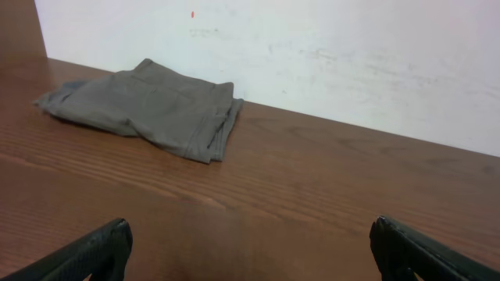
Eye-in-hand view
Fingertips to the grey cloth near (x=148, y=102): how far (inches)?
15.3

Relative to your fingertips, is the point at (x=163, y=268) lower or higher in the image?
lower

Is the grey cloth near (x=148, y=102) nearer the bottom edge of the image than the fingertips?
no

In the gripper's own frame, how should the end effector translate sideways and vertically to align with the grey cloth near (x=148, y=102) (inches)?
6.9 to the left / 2.3 down

